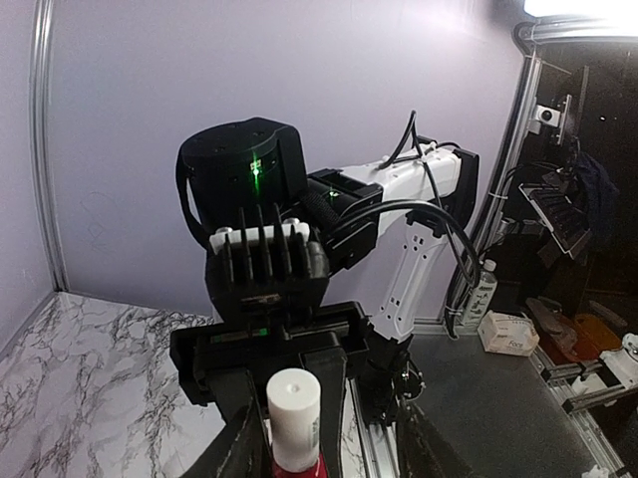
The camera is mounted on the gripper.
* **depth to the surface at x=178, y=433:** 44 centimetres.
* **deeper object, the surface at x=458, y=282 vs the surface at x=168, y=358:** The surface at x=458, y=282.
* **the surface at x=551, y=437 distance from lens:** 51 centimetres.
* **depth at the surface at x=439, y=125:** 62 centimetres.
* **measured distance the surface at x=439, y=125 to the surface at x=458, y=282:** 38 centimetres.
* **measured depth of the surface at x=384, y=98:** 59 centimetres.
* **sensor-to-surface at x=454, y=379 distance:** 65 centimetres.
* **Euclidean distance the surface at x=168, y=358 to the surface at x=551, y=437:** 79 centimetres.
